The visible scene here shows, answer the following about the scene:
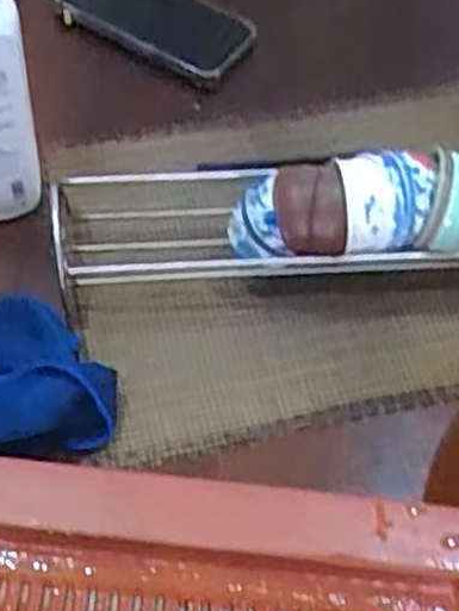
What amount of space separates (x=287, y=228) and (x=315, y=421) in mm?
130

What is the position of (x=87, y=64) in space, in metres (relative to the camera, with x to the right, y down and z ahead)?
(-0.126, -0.209, 0.810)

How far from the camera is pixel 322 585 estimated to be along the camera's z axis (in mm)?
490

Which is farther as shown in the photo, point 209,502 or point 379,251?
point 379,251

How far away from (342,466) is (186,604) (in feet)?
0.516

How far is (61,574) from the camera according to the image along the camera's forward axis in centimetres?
48.0

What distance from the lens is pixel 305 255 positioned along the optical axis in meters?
0.602

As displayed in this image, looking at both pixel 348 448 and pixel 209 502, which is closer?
pixel 209 502

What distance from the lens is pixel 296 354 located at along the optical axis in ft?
2.016

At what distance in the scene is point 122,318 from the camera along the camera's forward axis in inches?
24.83

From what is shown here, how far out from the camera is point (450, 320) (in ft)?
2.103

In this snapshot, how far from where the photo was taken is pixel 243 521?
497 mm

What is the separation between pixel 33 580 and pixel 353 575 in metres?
0.184

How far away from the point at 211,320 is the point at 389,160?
0.161 metres

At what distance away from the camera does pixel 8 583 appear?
47.5cm

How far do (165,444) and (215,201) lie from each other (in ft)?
0.605

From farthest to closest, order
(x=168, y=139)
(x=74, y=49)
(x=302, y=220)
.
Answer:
(x=74, y=49)
(x=168, y=139)
(x=302, y=220)

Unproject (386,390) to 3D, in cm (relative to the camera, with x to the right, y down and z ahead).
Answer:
(10.9, 5.9, 61.0)

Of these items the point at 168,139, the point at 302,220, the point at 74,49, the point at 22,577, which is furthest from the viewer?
the point at 74,49

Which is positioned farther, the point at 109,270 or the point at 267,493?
the point at 109,270

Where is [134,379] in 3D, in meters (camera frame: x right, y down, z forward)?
(-0.066, 0.051, 0.602)

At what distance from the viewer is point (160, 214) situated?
0.645 m

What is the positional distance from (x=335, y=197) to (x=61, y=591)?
12.24 inches
